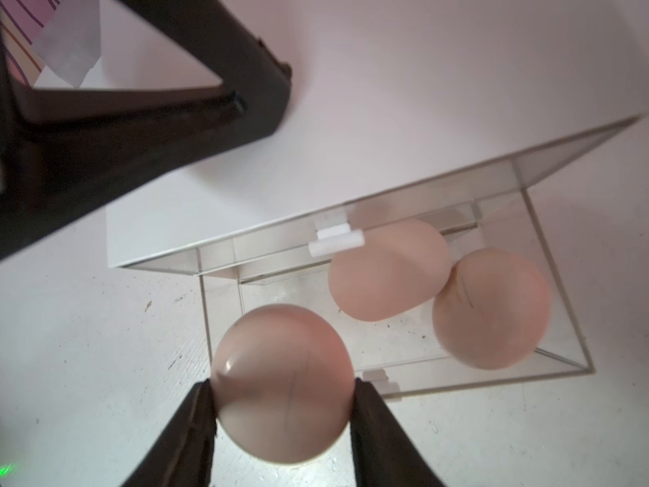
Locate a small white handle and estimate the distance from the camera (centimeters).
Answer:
(334, 242), 10.0 centimeters

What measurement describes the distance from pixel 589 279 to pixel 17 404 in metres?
0.503

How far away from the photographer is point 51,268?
0.259 m

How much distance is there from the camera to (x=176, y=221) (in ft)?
0.285

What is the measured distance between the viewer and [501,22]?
8.1cm

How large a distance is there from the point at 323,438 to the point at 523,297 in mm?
90

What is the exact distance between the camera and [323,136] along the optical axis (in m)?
0.084

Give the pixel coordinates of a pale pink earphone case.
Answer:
(282, 350)

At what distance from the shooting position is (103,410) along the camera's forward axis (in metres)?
0.228

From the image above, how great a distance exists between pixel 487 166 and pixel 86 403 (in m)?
0.349

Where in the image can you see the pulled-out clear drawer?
[543, 169]

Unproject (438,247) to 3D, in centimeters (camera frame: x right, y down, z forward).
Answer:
(5.2, 0.2, 13.6)

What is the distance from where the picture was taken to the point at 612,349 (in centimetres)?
18.9

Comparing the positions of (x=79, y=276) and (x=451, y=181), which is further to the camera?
(x=79, y=276)

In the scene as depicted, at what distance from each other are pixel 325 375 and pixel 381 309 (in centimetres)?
5.3

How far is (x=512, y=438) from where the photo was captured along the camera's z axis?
0.187m

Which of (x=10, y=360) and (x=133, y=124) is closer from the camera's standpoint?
(x=133, y=124)

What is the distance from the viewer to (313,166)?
0.272 feet

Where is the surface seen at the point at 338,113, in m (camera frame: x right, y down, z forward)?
(0.004, -0.037, 0.084)

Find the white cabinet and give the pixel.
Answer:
(332, 147)

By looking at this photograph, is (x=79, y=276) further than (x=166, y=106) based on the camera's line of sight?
Yes
